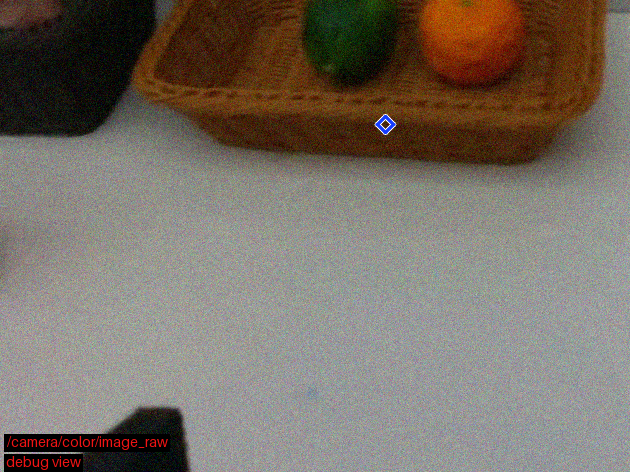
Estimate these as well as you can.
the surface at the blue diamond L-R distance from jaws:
Left: 3.5 cm.
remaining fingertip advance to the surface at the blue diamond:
40.8 cm.
